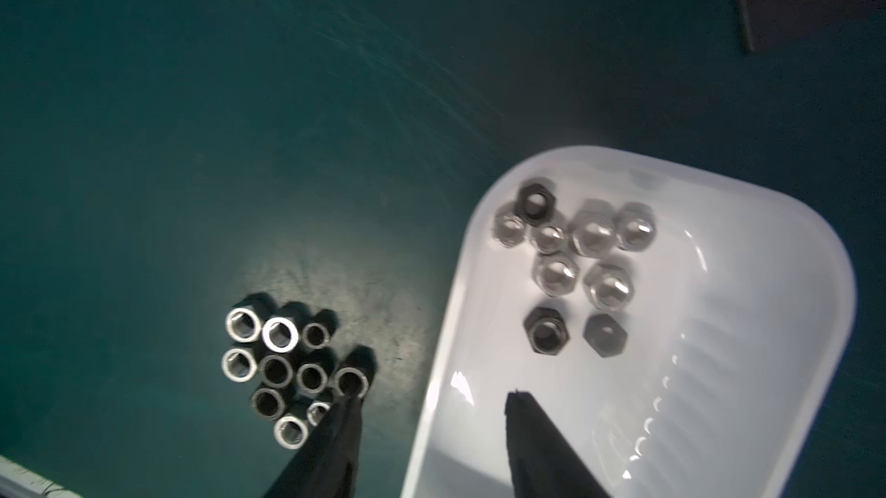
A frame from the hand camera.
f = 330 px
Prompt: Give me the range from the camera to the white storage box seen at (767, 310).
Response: Estimated at 171 mm.

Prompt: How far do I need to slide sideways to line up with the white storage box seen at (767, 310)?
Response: Roughly 180 mm to the right.

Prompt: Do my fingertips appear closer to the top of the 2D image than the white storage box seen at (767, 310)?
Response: No.

